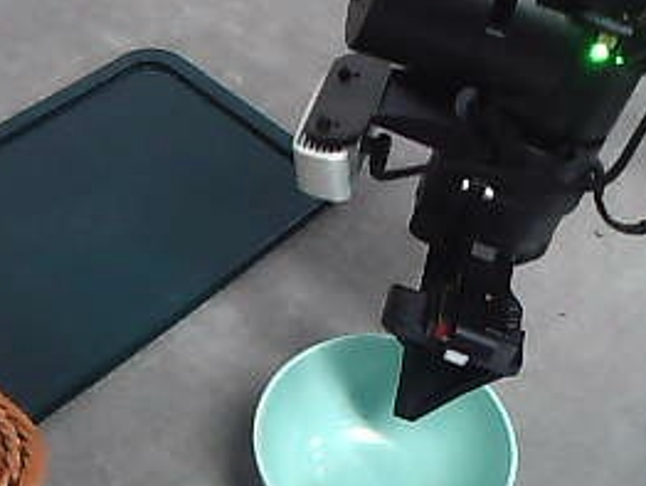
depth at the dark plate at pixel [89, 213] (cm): 63.6
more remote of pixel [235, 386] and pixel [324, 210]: pixel [324, 210]
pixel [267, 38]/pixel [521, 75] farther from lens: pixel [267, 38]
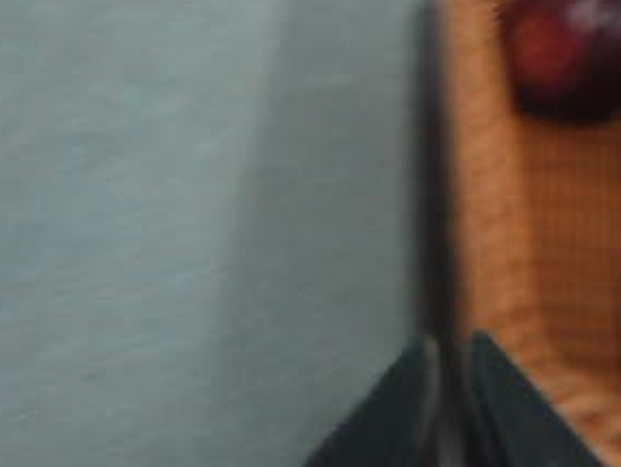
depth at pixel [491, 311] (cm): 23.1
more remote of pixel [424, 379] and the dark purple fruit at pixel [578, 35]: dark purple fruit at pixel [578, 35]
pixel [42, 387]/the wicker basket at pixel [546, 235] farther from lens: wicker basket at pixel [546, 235]
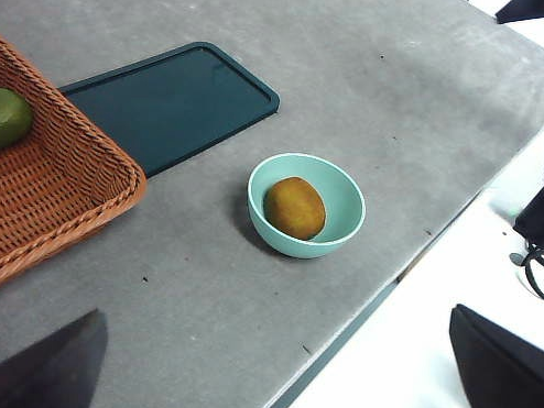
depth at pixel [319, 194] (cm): 54.5
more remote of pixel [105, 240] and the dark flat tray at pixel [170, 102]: dark flat tray at pixel [170, 102]
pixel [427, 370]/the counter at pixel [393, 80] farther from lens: counter at pixel [393, 80]
